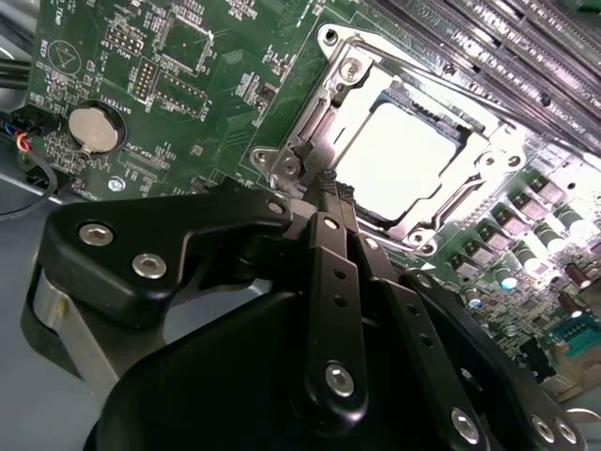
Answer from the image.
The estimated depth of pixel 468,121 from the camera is 0.148 metres.
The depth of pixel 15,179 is 0.166 metres.
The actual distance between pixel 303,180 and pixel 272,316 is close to 0.090 metres.
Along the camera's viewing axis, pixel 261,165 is 0.164 metres out.
